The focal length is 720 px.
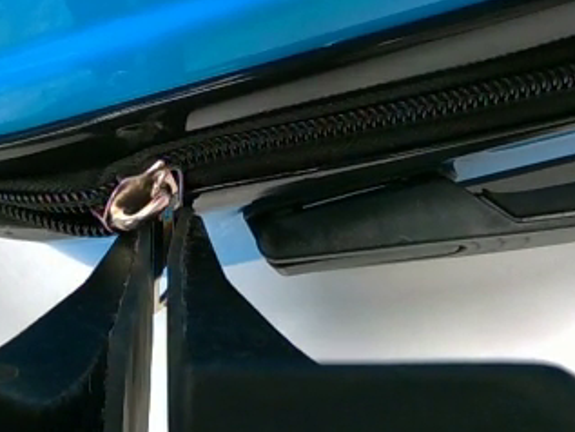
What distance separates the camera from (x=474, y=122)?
13.2cm

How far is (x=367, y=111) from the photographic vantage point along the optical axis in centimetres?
13.2

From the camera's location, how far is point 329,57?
123 millimetres

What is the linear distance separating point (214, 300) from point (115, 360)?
0.071 ft

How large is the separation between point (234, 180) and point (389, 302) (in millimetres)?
119

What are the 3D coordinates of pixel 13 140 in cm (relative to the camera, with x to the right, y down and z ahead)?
(-5.0, -1.4, 12.5)

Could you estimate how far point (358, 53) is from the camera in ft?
0.40

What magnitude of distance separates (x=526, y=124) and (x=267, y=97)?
0.152ft

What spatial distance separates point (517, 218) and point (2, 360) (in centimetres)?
11.0

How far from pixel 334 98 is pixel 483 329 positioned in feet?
0.42

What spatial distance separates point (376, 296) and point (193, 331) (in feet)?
0.53

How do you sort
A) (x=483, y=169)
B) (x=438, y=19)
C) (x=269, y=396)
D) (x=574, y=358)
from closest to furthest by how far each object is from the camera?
(x=269, y=396) < (x=438, y=19) < (x=483, y=169) < (x=574, y=358)

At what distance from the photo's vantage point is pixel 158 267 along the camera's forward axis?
0.12 metres

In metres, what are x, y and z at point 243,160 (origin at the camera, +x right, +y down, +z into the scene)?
(-0.008, -0.010, 0.135)

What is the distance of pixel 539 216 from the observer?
154 millimetres

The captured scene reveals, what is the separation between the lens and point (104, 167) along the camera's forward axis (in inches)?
5.26

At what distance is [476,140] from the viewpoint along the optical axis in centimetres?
13.5

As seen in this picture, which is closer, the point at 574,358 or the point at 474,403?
the point at 474,403

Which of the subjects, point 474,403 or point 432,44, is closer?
point 474,403

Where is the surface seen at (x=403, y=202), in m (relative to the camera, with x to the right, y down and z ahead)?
(0.023, -0.003, 0.153)

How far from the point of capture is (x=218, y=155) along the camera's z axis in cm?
13.4

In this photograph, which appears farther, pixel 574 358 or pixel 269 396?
pixel 574 358

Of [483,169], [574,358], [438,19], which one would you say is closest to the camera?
[438,19]
